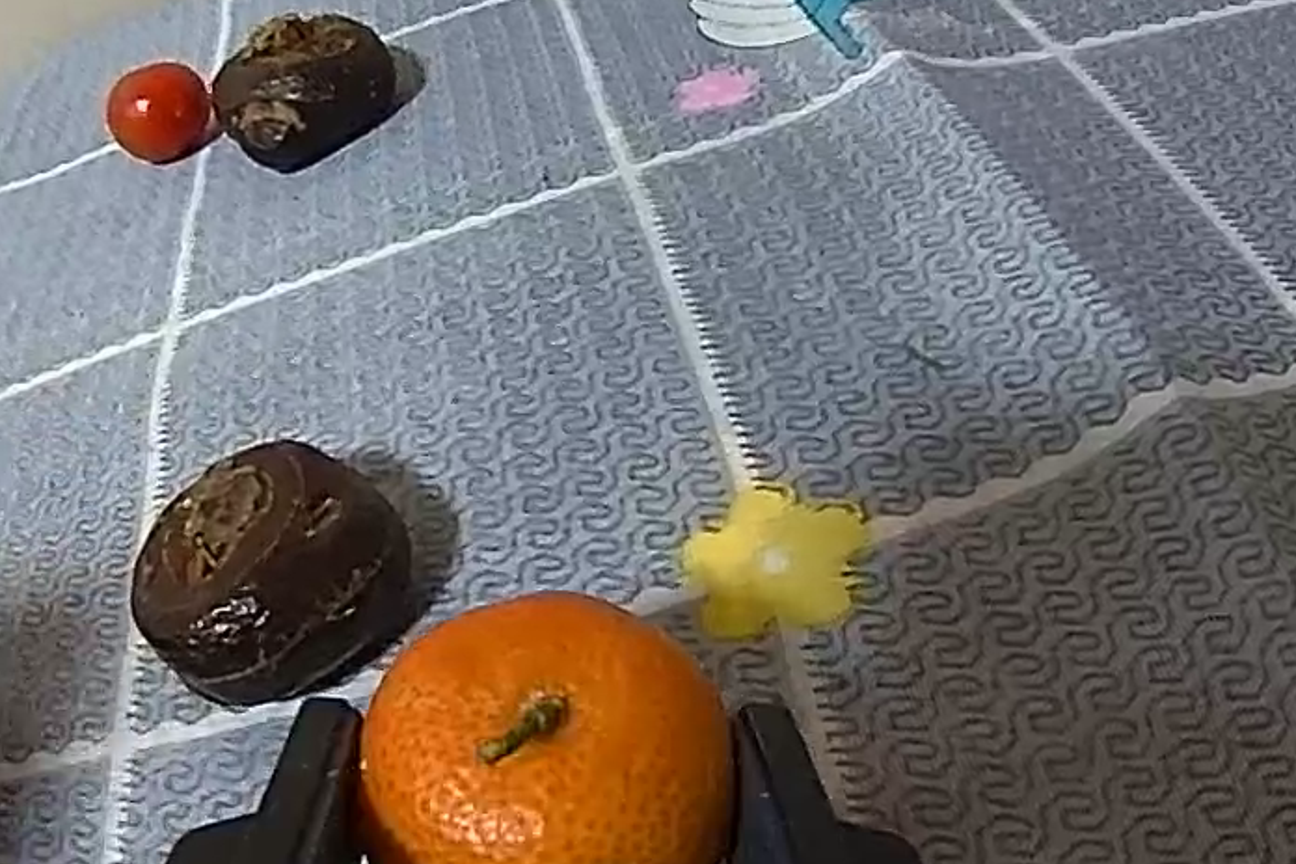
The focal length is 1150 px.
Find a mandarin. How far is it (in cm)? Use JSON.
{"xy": [544, 781], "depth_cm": 9.8}
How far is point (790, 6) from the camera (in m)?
0.257
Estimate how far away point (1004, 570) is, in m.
0.149
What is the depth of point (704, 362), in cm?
19.1
